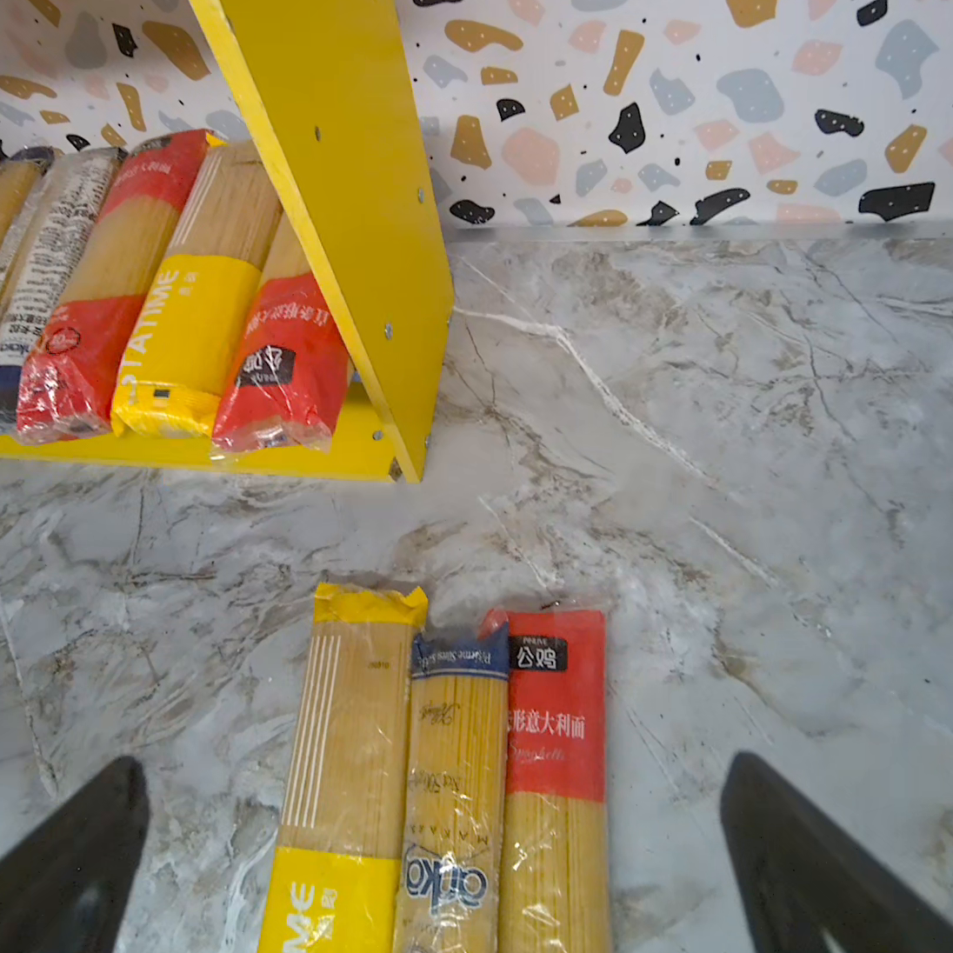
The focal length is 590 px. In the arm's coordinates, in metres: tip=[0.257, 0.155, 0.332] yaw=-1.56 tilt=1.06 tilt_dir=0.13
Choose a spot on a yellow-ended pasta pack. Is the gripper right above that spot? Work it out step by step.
Yellow-ended pasta pack: at (329, 910)
Where the gripper would land: (538, 838)
Gap right in the image ~ -0.123 m
Gap up in the image ~ -0.031 m
Image right, in the arm's axes = (cos(yaw), sin(yaw)) = (cos(-1.56), sin(-1.56)) = (0.011, -1.000)
Image up, in the arm's axes = (-sin(yaw), cos(yaw)) = (1.000, 0.011)
Move = gap right * image right + gap up * image up = -0.123 * (0.011, -1.000) + (-0.031) * (1.000, 0.011) = (-0.032, 0.123) m
Goal = tip + move = (0.257, 0.155) + (-0.032, 0.123) = (0.225, 0.278) m
Length of the move = sqrt((-0.032)**2 + 0.123**2) = 0.127 m
Lined up (within 0.02 m)? 0.127 >= 0.02, so no
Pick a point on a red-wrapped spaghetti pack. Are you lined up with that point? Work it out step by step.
Red-wrapped spaghetti pack: at (283, 400)
Where the gripper would land: (538, 838)
Gap right in the image ~ -0.113 m
Gap up in the image ~ 0.196 m
Image right, in the arm's axes = (cos(yaw), sin(yaw)) = (cos(-1.56), sin(-1.56)) = (0.011, -1.000)
Image up, in the arm's axes = (-sin(yaw), cos(yaw)) = (1.000, 0.011)
Move = gap right * image right + gap up * image up = -0.113 * (0.011, -1.000) + 0.196 * (1.000, 0.011) = (0.195, 0.115) m
Goal = tip + move = (0.257, 0.155) + (0.195, 0.115) = (0.452, 0.270) m
Length of the move = sqrt(0.195**2 + 0.115**2) = 0.226 m
Lined up (within 0.02 m)? 0.226 >= 0.02, so no
